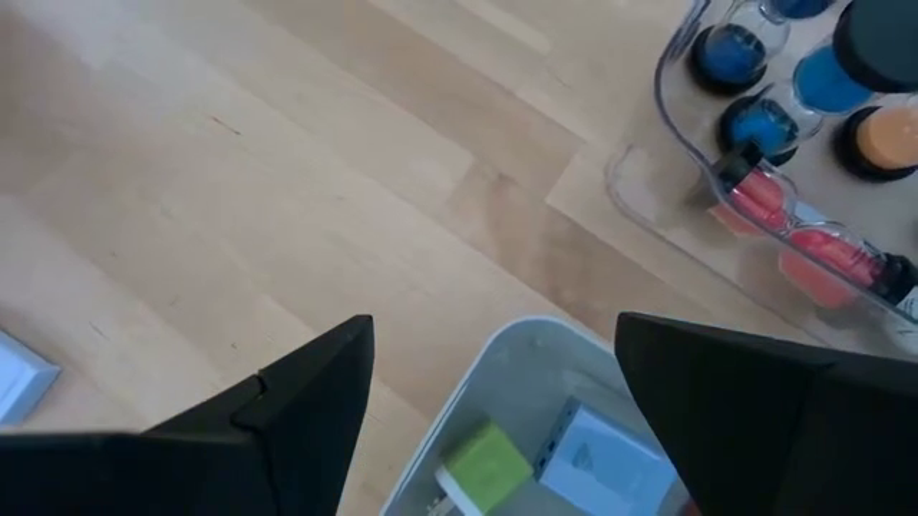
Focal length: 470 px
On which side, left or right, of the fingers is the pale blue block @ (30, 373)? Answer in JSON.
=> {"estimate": "left"}
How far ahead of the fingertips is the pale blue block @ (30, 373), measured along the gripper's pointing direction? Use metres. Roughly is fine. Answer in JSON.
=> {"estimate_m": 0.12}
